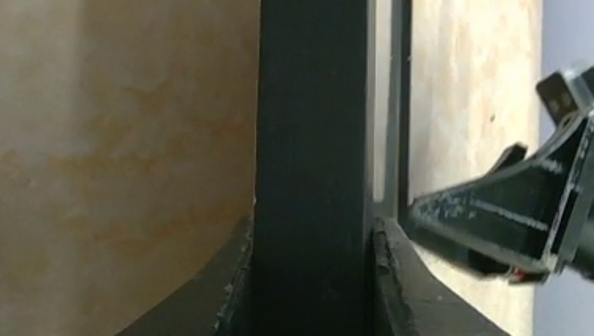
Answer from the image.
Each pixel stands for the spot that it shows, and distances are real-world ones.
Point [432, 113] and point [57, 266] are 36 centimeters apart.
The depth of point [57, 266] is 24 centimeters.
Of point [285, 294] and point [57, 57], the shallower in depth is point [285, 294].
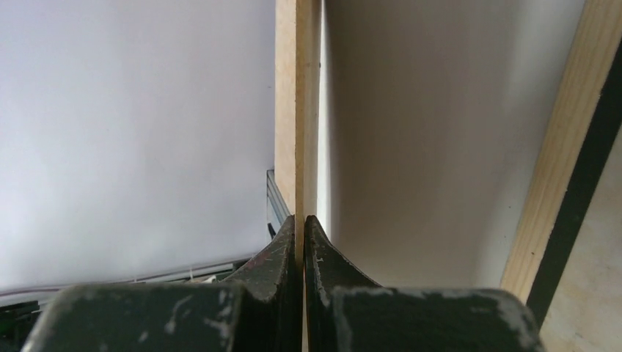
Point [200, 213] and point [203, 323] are 80 centimeters apart.
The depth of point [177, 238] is 80 centimeters.
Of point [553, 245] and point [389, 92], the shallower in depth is point [553, 245].
